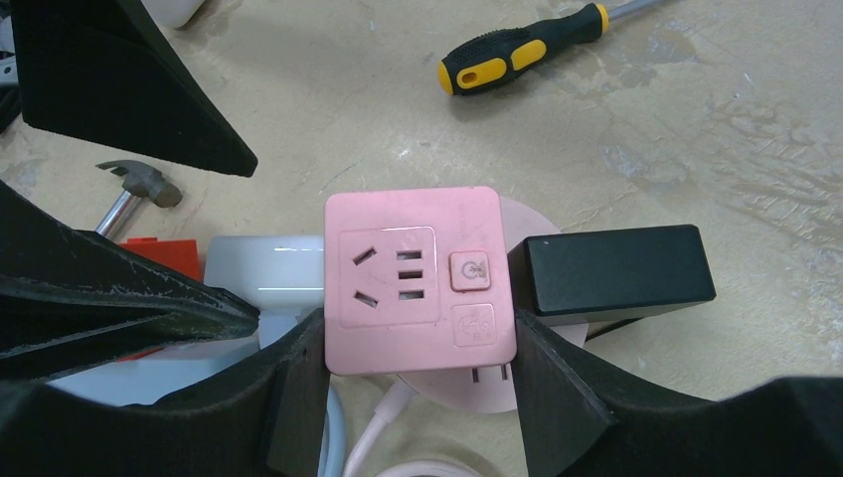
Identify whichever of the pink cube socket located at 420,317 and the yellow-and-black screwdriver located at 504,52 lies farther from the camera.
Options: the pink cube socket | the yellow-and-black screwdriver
the yellow-and-black screwdriver
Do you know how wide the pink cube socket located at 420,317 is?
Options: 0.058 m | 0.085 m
0.058 m
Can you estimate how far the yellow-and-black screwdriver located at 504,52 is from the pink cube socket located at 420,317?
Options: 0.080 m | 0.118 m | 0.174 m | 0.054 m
0.174 m
